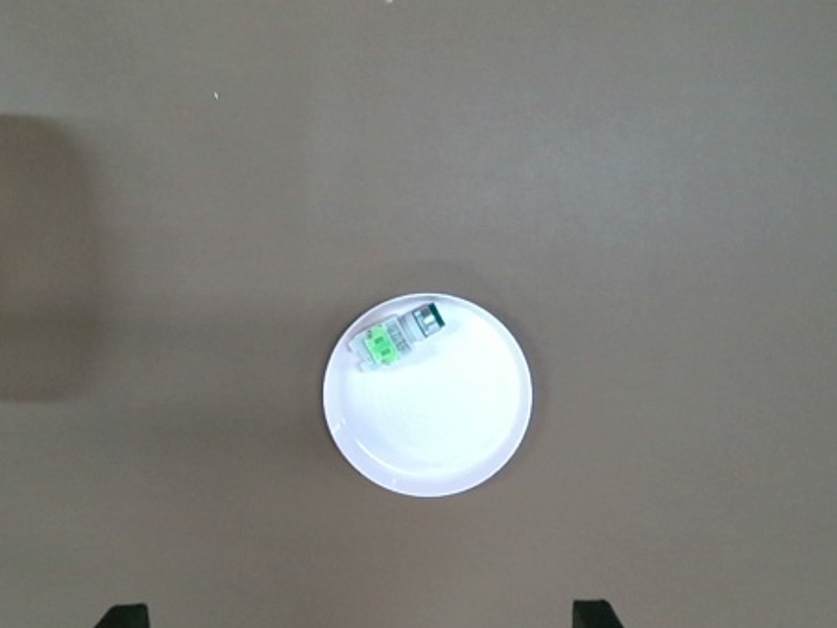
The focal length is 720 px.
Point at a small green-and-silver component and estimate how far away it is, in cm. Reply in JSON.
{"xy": [381, 344], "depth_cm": 61.5}
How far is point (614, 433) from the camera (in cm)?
65.2
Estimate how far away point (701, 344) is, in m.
0.64
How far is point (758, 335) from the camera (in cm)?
63.2
